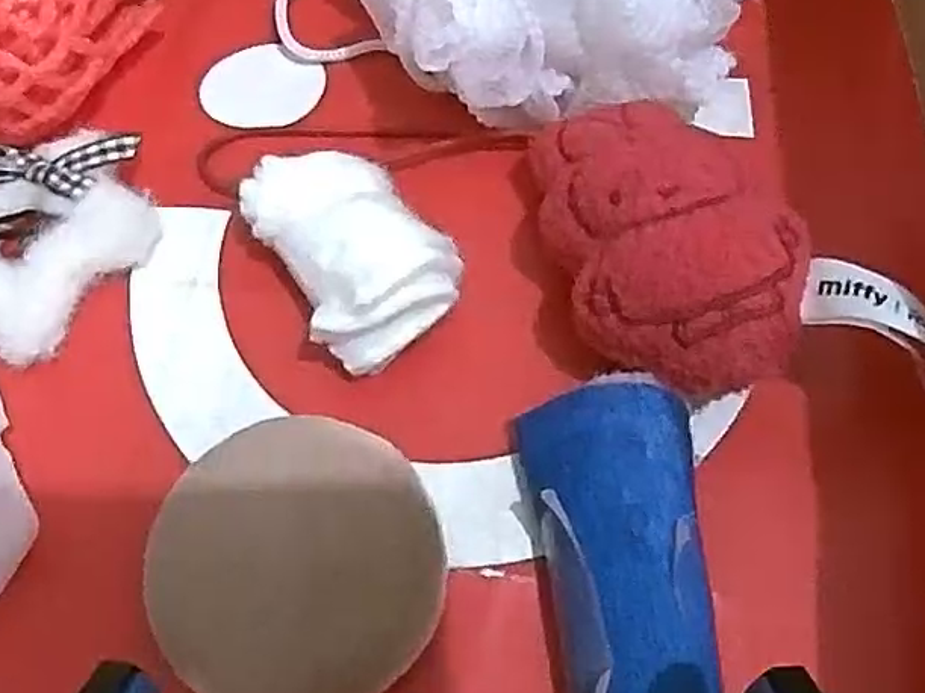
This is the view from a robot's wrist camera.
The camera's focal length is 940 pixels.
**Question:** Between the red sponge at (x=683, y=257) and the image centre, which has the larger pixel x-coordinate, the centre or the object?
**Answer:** The object

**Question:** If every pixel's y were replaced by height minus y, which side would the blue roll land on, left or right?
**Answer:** Right

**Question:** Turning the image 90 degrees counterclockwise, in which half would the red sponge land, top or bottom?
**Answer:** Top

